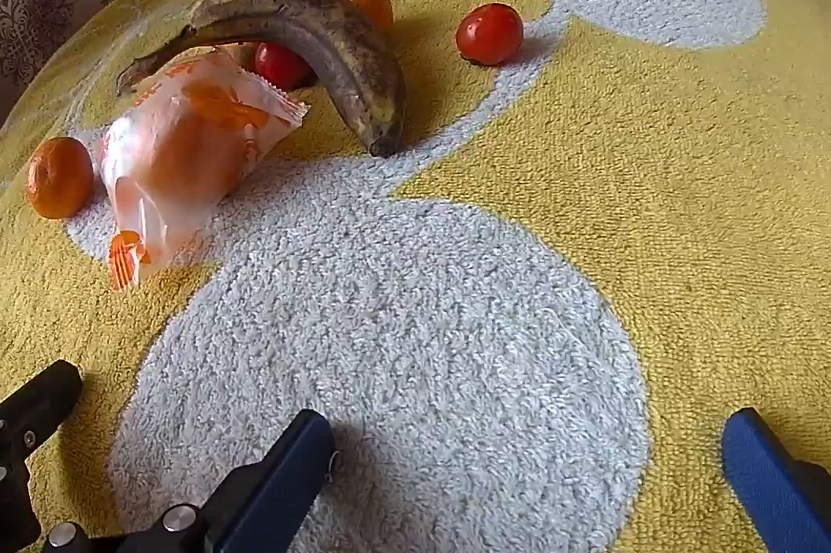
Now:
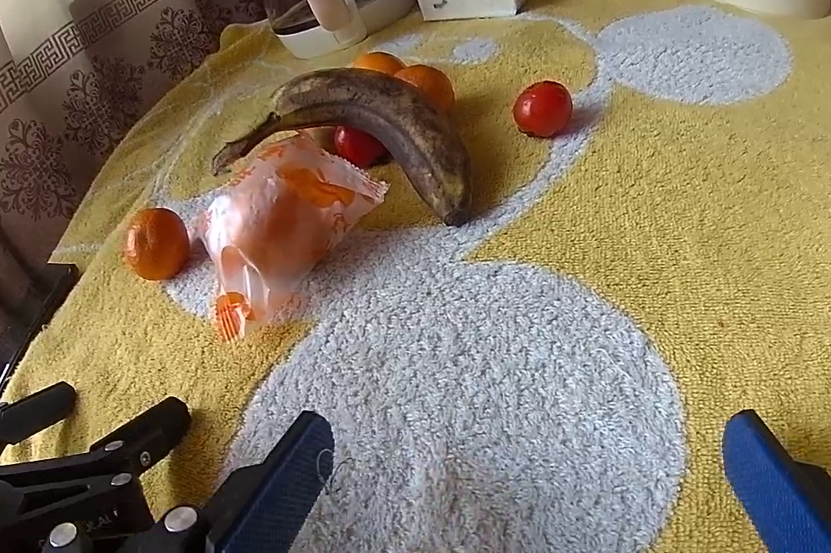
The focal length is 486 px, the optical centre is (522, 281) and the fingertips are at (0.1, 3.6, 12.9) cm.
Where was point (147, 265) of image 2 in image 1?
[47, 201]
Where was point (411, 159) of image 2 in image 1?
[337, 79]
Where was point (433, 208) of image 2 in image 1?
[358, 135]
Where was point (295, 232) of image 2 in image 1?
[200, 160]
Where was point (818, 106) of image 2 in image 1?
[792, 64]
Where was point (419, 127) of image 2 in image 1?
[349, 43]
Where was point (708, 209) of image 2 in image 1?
[674, 156]
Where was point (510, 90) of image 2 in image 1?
[455, 14]
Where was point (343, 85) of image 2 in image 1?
out of view
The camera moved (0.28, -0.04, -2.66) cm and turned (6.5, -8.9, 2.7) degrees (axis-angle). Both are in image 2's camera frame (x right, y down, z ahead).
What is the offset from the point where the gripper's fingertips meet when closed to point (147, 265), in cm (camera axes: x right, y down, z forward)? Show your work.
Match in image 1: (47, 201)
Lens distortion: too large to triangulate
Depth: about 20.4 cm
Right of the camera: about -20.2 cm
Down from the camera: about -0.9 cm
From the fingertips = (right, down, depth) - fingertips = (-20.2, -0.9, 20.4) - (0.1, 3.6, 12.9) = (-20.3, -4.5, 7.5) cm
Between the fingers? no
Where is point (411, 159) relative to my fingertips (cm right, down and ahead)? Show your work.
Match in image 1: (337, 79)
Lens distortion: too large to triangulate
Depth: about 20.4 cm
Right of the camera: about -4.9 cm
Down from the camera: about -5.3 cm
From the fingertips = (right, down, depth) - fingertips = (-4.9, -5.3, 20.4) - (0.1, 3.6, 12.9) = (-5.0, -8.9, 7.5) cm
Between the fingers? no
